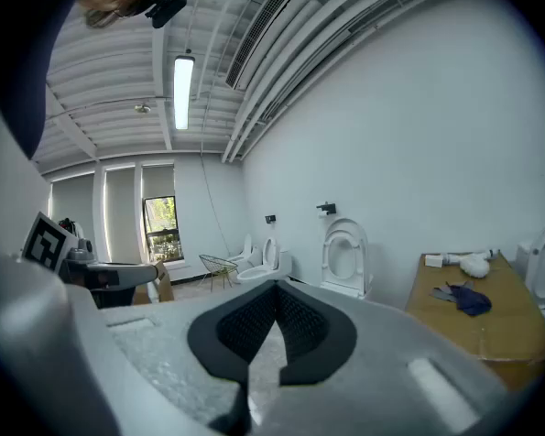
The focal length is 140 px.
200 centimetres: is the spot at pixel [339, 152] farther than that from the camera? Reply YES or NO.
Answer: NO
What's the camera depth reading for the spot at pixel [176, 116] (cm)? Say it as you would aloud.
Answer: one hundred thirty-nine centimetres
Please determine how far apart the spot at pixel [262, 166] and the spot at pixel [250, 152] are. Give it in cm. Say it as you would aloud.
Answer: sixty-two centimetres
